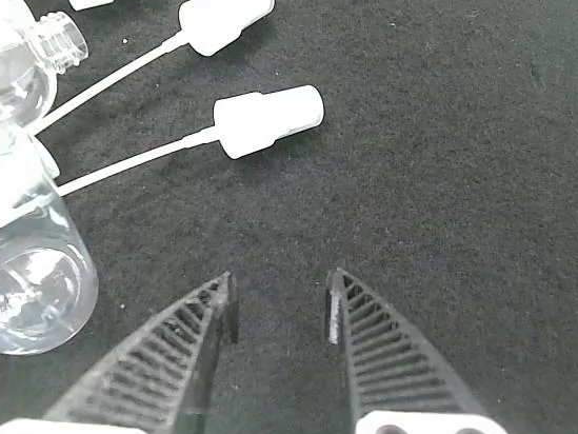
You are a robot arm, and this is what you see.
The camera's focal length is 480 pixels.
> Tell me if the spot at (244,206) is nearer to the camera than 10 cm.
nope
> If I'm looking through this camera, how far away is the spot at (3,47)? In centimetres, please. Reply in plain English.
From the lens, the spot at (3,47) is about 15.8 cm away.
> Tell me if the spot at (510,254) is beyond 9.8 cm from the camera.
yep
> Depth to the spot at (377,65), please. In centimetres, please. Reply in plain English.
In camera coordinates, the spot at (377,65) has a depth of 22.4 cm.
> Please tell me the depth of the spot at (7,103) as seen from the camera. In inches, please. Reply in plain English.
The camera sees the spot at (7,103) at a depth of 6.4 in.
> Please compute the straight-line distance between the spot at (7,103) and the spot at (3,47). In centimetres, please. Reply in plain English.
The distance from the spot at (7,103) to the spot at (3,47) is 1.8 cm.
